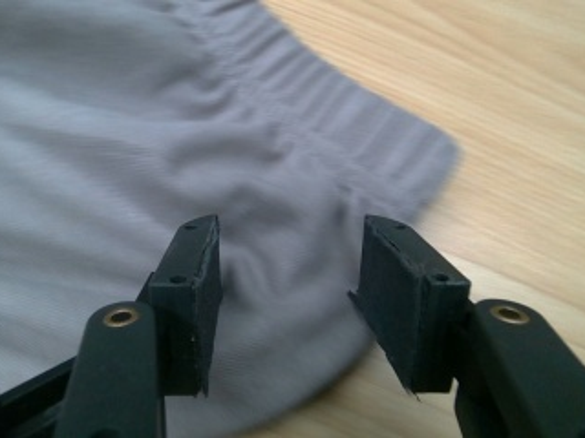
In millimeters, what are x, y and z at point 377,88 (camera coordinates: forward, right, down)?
(155, 32, -50)

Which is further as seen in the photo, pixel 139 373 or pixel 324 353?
pixel 324 353

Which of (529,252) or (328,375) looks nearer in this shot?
(328,375)

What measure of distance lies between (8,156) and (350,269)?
101 mm

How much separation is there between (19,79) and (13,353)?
0.10m

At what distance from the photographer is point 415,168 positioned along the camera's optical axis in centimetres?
13.3

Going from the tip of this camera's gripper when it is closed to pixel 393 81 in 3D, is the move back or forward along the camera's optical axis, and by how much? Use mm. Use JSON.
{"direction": "forward", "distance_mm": 45}

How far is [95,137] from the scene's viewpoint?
0.373 ft

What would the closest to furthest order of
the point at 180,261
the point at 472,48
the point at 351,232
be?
1. the point at 180,261
2. the point at 351,232
3. the point at 472,48

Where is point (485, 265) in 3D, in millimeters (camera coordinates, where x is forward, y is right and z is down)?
(127, 59, 14)

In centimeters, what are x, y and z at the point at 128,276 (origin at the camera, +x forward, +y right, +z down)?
(9.5, -4.0, 1.4)

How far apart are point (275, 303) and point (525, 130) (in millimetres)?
120

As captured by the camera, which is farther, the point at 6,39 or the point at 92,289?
the point at 6,39

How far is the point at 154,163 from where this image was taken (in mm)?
111

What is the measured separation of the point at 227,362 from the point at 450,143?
109mm

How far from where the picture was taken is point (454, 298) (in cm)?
7.1

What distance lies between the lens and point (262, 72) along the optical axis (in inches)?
5.91

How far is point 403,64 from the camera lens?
0.16 meters

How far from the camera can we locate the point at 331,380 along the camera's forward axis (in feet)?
0.30

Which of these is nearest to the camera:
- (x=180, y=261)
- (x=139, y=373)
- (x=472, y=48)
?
(x=139, y=373)

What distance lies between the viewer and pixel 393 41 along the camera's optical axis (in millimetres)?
167

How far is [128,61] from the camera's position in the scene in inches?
5.45

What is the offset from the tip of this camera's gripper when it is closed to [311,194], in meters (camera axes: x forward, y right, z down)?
(0.001, 0.006, -0.013)

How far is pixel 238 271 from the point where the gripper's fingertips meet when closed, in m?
0.02

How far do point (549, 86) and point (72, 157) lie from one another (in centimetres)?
17.7

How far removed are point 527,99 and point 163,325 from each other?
16.0 cm

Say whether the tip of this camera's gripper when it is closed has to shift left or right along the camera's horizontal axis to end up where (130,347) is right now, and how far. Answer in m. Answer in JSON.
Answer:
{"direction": "left", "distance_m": 0.023}
